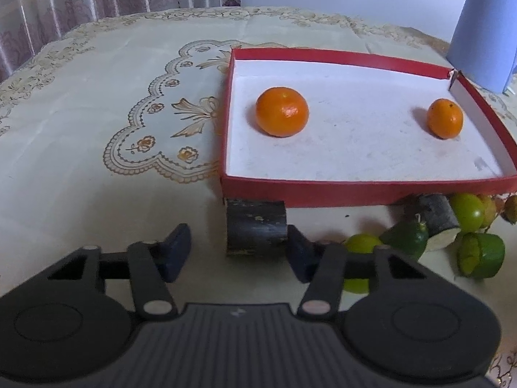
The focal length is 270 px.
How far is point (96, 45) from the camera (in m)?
0.417
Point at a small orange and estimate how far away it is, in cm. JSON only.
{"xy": [282, 112], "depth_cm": 20.6}
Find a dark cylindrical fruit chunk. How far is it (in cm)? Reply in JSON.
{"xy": [256, 225], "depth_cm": 13.7}
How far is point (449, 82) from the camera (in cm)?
27.8
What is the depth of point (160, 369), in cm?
4.0
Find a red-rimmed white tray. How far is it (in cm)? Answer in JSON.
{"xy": [365, 146], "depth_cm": 21.6}
